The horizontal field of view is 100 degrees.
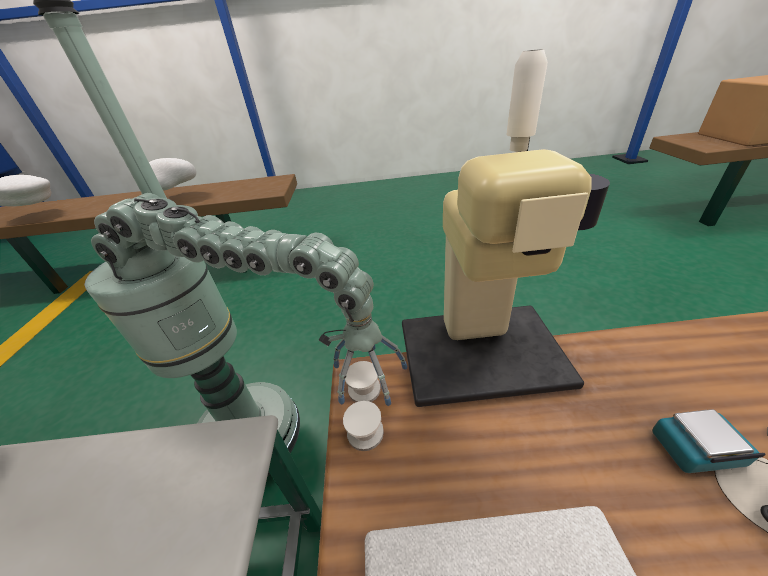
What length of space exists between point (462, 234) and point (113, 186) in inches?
221.57

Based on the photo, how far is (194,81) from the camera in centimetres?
385.7

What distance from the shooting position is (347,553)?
0.61m

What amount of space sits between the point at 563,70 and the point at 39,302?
6.09 meters

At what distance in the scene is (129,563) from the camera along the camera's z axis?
2.157 ft

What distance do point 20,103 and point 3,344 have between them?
289.6 cm

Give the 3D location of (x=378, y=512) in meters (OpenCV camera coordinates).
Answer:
(-0.011, 0.458, 0.664)

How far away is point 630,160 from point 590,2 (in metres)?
1.91

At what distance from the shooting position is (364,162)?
4534 millimetres

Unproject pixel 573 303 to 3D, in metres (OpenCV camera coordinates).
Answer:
(1.304, 0.107, 2.238)

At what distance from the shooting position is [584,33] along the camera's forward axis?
3.84m

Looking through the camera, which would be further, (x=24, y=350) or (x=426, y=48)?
(x=426, y=48)

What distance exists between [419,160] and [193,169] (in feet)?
9.76

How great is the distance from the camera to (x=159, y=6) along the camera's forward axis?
3.45 m

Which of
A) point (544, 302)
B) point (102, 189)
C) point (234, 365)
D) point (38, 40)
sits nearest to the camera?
point (234, 365)

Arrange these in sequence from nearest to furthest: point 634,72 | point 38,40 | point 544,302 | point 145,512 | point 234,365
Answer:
point 145,512 < point 234,365 < point 544,302 < point 38,40 < point 634,72

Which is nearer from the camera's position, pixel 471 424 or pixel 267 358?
pixel 471 424

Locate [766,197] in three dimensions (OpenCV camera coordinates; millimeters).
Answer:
(3781, -895, 3216)

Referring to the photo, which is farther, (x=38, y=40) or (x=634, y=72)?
(x=634, y=72)

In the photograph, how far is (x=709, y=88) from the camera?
14.023 feet

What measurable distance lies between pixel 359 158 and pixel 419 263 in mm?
2393

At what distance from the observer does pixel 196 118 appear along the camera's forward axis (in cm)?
408.3

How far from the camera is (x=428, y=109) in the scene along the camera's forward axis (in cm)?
419.8
